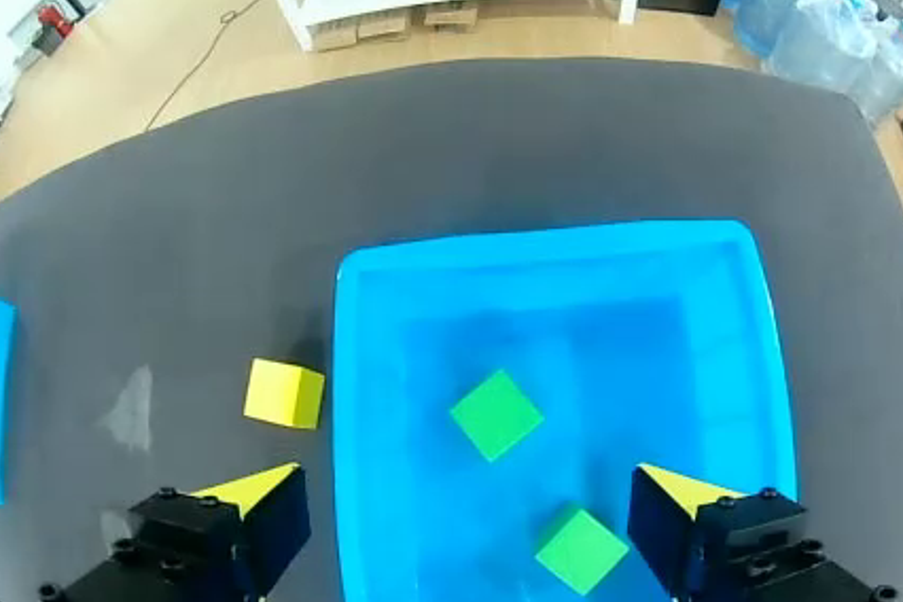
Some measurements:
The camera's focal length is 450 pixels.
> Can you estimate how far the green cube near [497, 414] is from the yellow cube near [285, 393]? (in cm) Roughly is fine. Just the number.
10
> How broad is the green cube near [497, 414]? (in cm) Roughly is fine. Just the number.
3
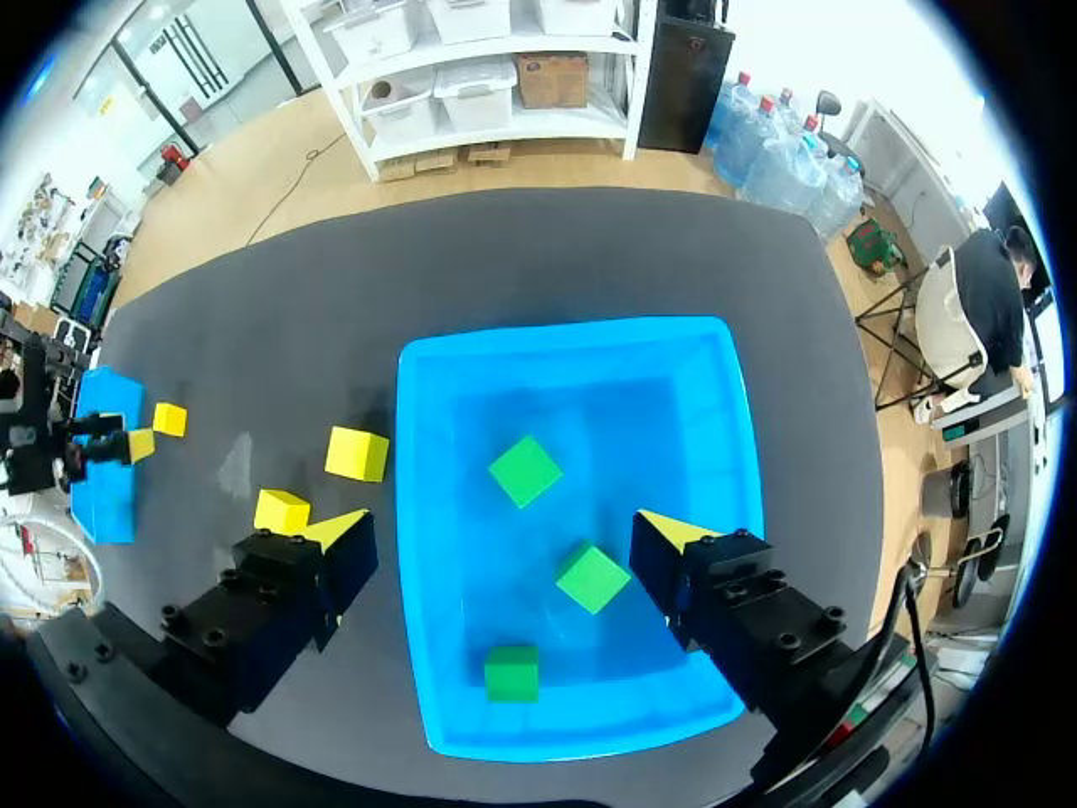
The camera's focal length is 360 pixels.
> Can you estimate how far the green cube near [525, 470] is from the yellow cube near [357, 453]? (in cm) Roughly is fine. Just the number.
10
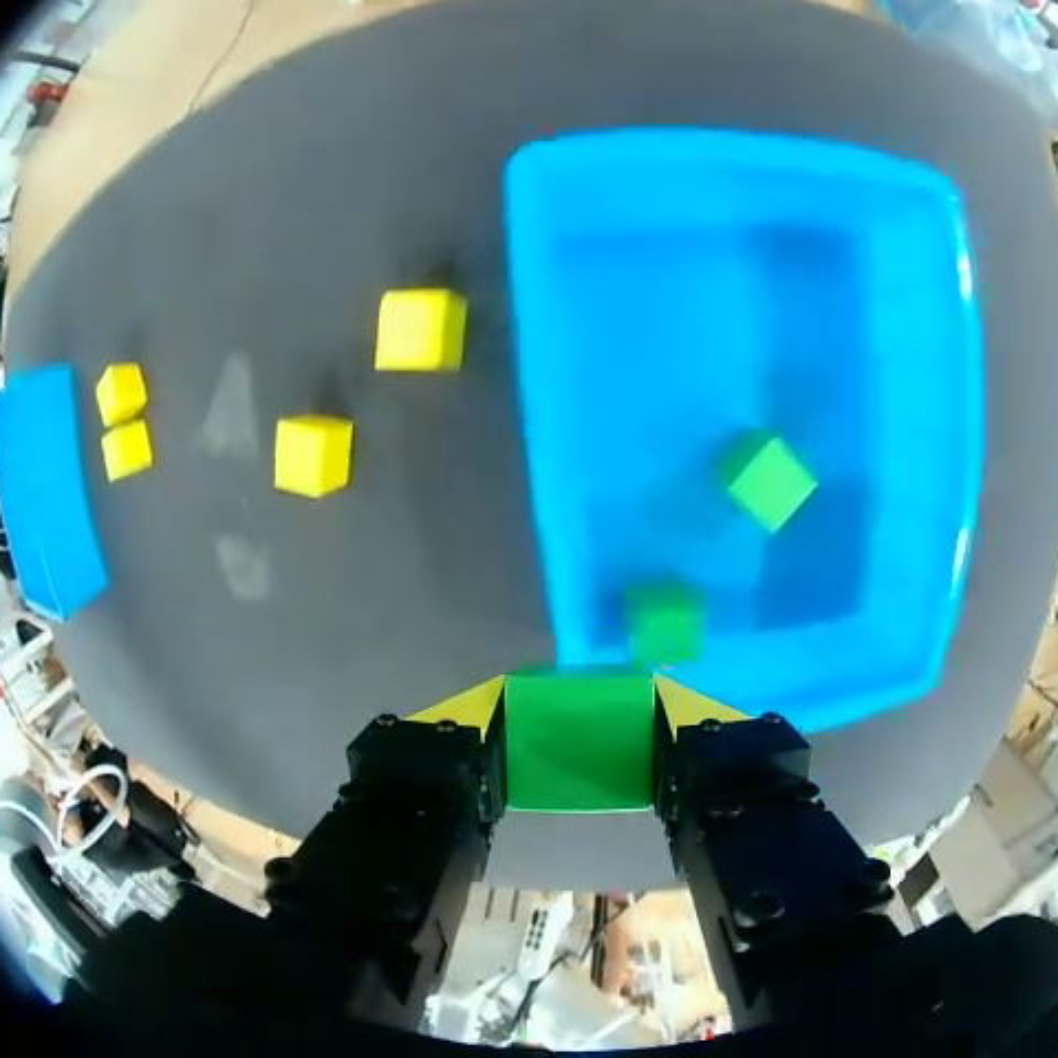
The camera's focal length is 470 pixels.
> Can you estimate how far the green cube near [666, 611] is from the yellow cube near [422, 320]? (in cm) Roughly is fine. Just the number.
16
